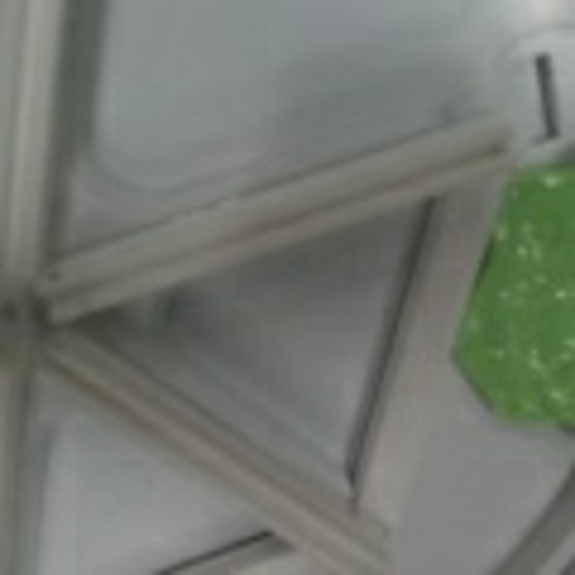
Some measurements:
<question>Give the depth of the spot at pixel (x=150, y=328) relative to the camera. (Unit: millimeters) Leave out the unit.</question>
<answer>141</answer>
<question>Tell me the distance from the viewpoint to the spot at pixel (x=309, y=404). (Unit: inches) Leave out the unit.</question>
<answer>6</answer>
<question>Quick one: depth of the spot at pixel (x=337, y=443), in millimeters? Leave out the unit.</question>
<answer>161</answer>
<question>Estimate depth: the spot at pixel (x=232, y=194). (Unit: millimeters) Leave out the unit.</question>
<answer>138</answer>
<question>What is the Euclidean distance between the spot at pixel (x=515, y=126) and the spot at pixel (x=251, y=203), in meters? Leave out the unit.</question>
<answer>0.05</answer>
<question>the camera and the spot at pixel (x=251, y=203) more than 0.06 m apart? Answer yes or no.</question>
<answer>Yes</answer>
